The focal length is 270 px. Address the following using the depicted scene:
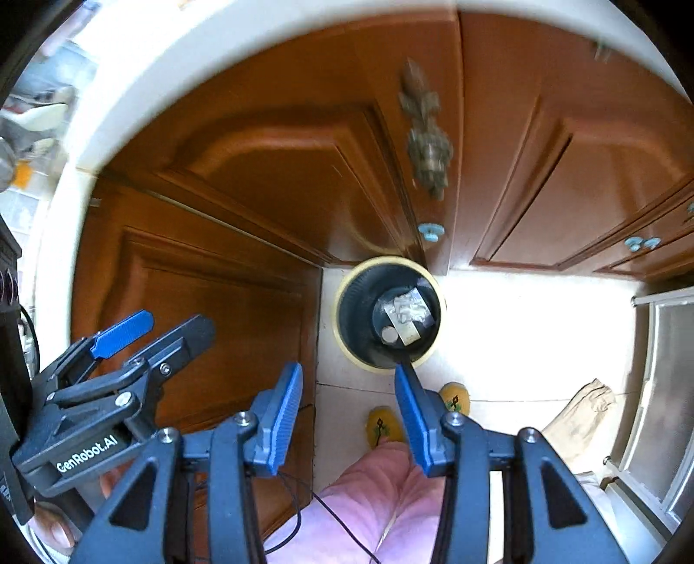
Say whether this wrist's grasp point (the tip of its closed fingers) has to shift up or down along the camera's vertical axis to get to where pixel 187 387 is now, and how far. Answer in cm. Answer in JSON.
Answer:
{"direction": "down", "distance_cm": 10.4}

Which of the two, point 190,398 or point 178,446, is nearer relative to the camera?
point 178,446

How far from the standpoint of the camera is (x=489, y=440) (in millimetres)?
70

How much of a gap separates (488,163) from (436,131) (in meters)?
0.076

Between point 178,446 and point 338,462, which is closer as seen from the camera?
point 178,446

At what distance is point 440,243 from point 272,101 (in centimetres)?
33.0

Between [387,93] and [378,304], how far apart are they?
0.655 m

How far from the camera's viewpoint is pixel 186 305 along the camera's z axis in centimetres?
35.2

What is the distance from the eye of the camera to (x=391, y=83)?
11.1cm

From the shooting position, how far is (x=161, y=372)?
9.0 centimetres

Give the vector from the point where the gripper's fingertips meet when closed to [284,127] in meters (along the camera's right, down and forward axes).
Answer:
(-0.047, -0.160, 0.032)

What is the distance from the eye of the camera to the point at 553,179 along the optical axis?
0.185 m

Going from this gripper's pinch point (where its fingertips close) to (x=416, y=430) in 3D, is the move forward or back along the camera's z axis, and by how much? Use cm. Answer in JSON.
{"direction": "back", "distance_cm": 4.8}

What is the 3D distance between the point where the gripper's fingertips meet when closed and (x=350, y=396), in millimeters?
703

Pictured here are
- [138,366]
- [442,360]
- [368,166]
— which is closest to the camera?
[138,366]

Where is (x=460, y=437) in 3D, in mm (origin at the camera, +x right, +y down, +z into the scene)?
(35, 43, 68)

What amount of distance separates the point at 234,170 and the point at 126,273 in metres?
0.189

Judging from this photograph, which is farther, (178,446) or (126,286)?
(126,286)

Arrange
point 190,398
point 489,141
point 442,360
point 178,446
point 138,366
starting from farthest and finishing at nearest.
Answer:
point 442,360 → point 190,398 → point 489,141 → point 138,366 → point 178,446

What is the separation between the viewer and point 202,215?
1.182ft

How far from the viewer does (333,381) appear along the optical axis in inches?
31.47

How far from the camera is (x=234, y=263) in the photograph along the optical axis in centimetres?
45.4

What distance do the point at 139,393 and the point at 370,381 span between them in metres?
0.739

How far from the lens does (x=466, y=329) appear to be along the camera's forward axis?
0.687 m

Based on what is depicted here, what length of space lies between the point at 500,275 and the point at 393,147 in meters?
0.628

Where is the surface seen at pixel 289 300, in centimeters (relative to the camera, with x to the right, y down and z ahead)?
(-14.5, 0.8, 64.5)

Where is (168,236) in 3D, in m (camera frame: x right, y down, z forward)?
(-0.253, -0.086, 0.305)
